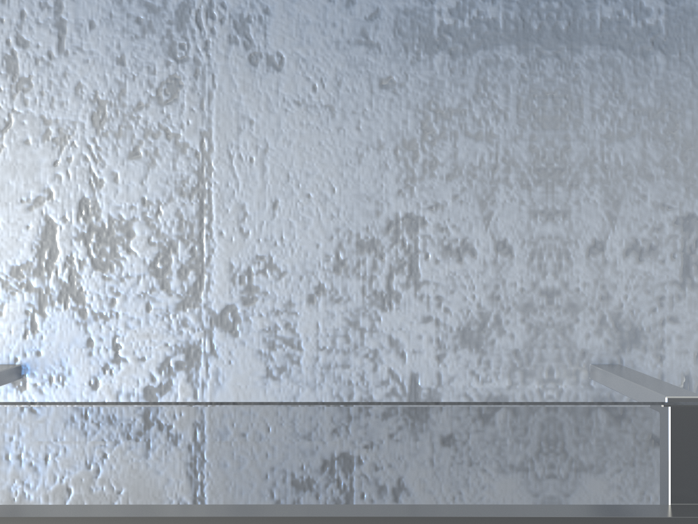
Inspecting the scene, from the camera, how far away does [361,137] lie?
0.64m

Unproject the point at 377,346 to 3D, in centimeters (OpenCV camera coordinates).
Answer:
(3, 9, 64)

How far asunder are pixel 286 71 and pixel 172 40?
125mm

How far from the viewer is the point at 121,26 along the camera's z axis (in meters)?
0.64

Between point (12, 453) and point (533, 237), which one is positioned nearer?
point (12, 453)

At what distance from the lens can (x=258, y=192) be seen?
64 centimetres

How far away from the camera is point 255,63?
64cm

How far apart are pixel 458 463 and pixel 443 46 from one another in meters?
0.42

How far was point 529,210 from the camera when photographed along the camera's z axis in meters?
0.64

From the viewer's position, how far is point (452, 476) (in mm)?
447

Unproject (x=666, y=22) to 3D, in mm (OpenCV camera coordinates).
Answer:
(335, -252, 637)

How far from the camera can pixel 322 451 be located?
45 centimetres

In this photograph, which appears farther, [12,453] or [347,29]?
[347,29]

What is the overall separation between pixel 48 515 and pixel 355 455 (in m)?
0.23

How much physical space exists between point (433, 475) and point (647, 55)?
490 millimetres

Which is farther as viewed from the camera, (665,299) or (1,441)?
(665,299)

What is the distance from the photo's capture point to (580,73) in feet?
2.09

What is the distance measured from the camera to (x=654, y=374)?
637 millimetres

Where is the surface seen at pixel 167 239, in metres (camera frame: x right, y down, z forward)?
(-0.19, -0.02, 0.64)

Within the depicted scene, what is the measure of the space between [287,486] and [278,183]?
1.03ft

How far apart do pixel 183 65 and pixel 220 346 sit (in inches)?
11.8
